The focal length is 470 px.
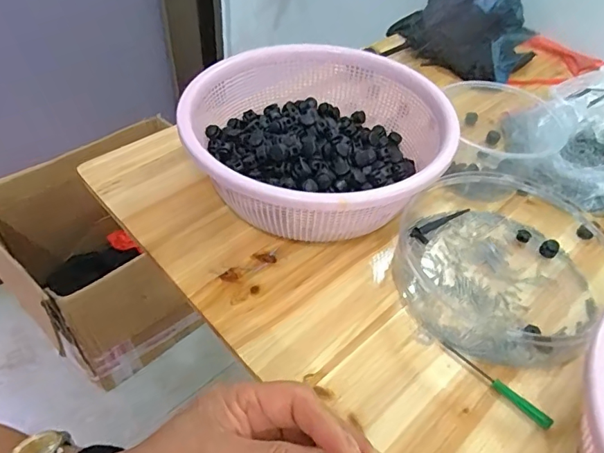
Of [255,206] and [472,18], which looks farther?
[472,18]

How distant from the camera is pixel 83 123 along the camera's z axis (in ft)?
4.25

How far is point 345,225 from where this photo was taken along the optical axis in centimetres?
44.1

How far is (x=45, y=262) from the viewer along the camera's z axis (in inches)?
51.04

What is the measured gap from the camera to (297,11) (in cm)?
126.5

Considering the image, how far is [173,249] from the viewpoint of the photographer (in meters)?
0.47

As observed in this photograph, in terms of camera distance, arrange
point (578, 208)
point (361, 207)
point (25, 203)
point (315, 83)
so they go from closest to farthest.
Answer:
point (361, 207)
point (578, 208)
point (315, 83)
point (25, 203)

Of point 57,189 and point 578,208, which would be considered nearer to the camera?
point 578,208

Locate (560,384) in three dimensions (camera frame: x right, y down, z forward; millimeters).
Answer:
(216, 132, 391)

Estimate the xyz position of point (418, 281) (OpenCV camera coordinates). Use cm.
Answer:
(11.3, 5.4, 45.7)

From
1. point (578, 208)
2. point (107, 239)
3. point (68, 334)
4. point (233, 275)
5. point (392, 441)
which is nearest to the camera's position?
point (392, 441)

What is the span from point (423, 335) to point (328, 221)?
132 mm

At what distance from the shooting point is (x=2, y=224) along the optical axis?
115.7 centimetres

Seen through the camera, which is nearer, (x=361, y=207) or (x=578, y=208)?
(x=361, y=207)

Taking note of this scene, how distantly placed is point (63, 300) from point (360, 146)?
655 mm

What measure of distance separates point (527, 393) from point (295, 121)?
1.142 feet

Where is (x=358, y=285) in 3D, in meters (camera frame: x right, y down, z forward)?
(0.055, 0.057, 0.456)

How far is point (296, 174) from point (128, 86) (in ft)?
3.50

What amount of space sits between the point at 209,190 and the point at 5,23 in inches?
32.02

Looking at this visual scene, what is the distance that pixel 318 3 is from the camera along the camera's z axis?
1246mm

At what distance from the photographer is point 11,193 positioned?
3.677 feet

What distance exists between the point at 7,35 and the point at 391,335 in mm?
1089

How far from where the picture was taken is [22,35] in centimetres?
106.9
